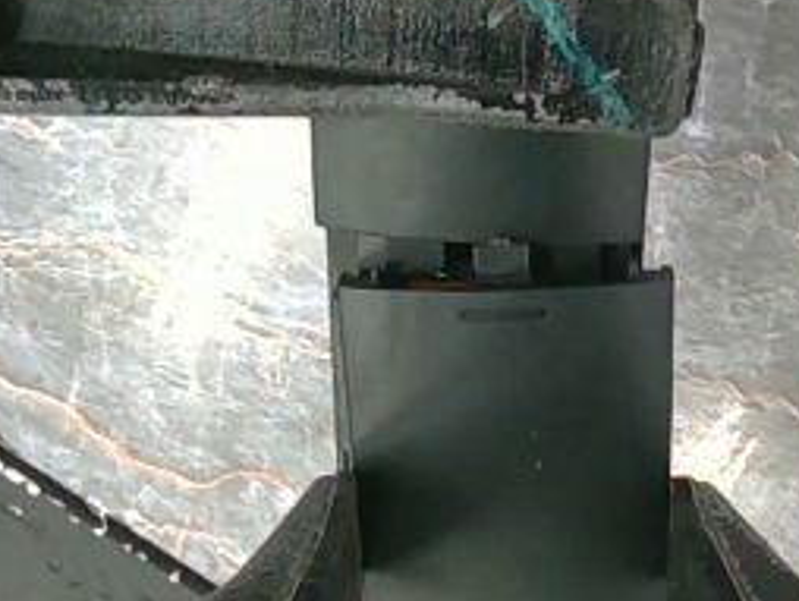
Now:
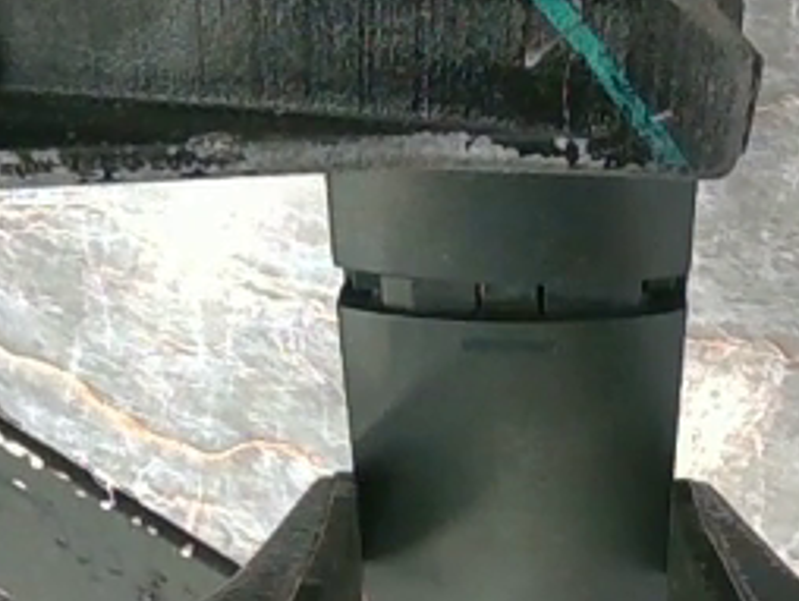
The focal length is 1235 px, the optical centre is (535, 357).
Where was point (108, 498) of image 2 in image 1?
[101, 525]
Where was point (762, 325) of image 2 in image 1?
[721, 366]
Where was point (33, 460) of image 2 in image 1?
[30, 488]
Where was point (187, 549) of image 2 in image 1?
[174, 574]
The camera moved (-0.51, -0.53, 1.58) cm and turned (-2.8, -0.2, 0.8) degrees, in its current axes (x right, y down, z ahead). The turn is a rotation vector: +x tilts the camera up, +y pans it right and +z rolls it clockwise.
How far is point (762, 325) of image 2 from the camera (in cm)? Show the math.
Match in image 1: (721, 366)
Lens distortion: small
Corrected for the turn = (721, 366) rotated by (2.8, 0.2, -0.8) degrees = (725, 303)
Disparity in x = 725 - 762 = -37 px
Pixels from centre = 725 - 535 = 190 px
Depth = (focal length · move right - pixels from centre · move ahead) / disparity = (1235 · (-0.51) - 190 · 1.58) / (-37) = (-629.85 - 300.2) / (-37) = -930.05 / (-37) = 25.1 cm
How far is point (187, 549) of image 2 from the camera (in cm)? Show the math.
Match in image 1: (174, 574)
Lens distortion: small
Corrected for the turn = (174, 574) rotated by (2.8, 0.2, -0.8) degrees = (184, 517)
Disparity in y = 517 - 549 = -32 px
Pixels from centre = 517 - 357 = 160 px
Depth = (focal length · move down - pixels from centre · move ahead) / disparity = (1235 · (-0.53) - 160 · 1.58) / (-32) = (-654.55 - 252.8) / (-32) = -907.35 / (-32) = 28.4 cm
